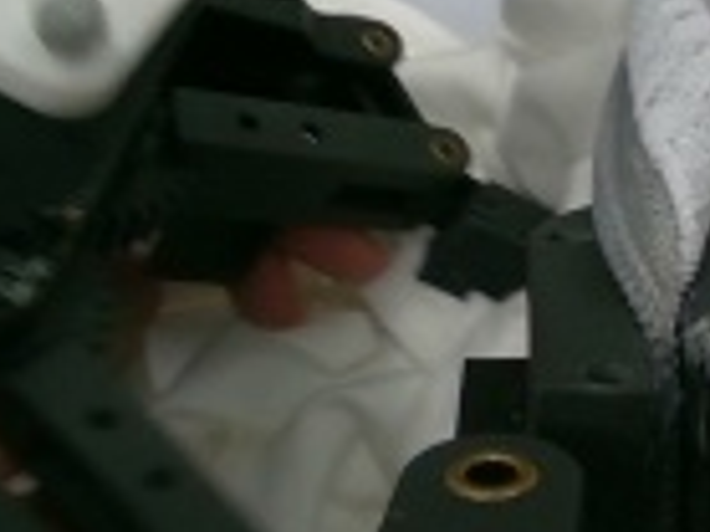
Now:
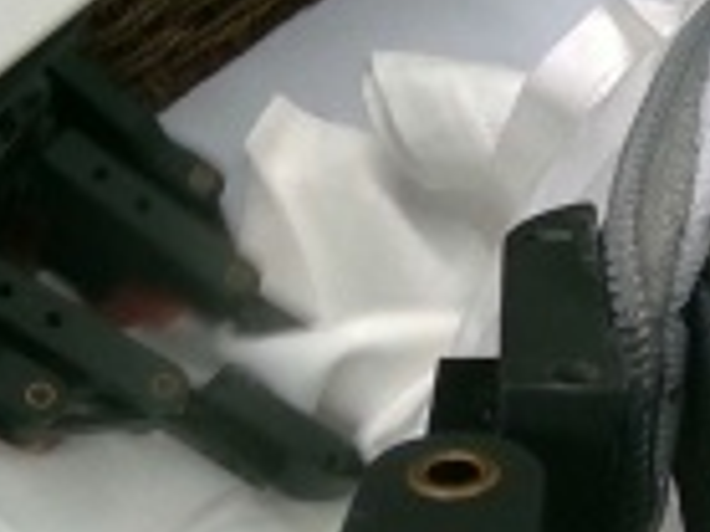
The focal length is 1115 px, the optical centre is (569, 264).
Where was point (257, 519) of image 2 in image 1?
out of view
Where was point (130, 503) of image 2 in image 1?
out of view
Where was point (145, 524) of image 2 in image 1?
out of view
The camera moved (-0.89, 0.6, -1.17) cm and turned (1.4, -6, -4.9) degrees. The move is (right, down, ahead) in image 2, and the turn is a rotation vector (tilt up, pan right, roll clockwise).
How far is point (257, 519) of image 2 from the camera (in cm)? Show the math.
In image 1: out of view, so can't triangulate
Depth ≈ 25.0 cm
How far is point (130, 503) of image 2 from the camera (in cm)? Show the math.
In image 1: out of view, so can't triangulate
Depth ≈ 26.3 cm
